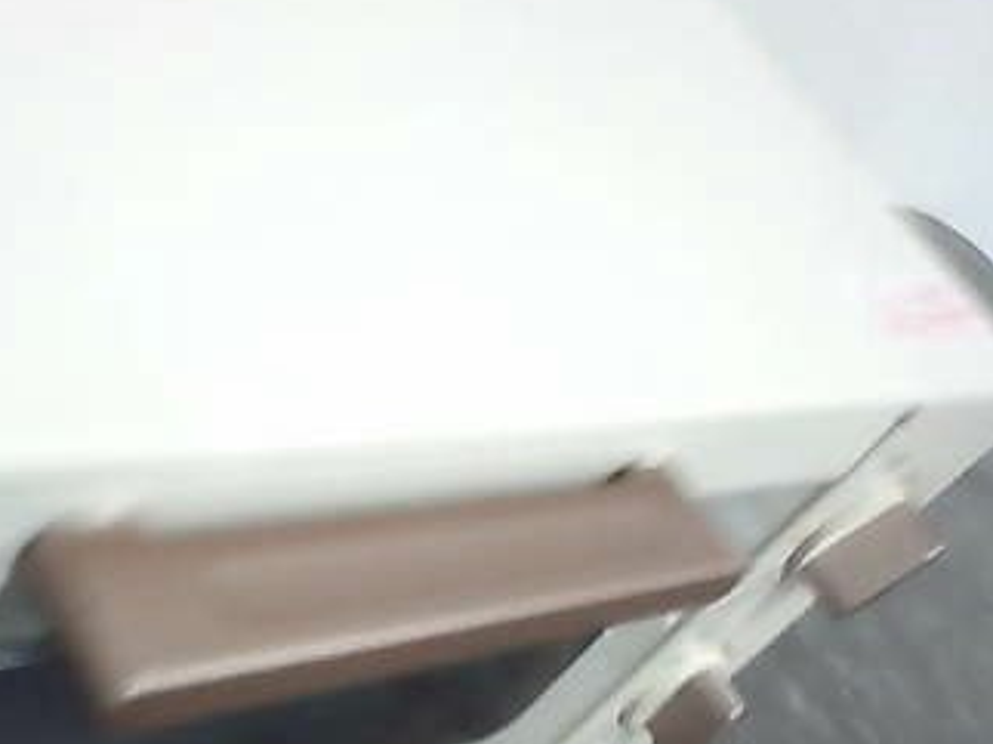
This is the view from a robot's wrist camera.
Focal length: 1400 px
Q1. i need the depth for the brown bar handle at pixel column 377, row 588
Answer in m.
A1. 0.204 meters.

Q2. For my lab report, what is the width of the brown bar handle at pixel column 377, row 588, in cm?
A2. 2.7 centimeters.

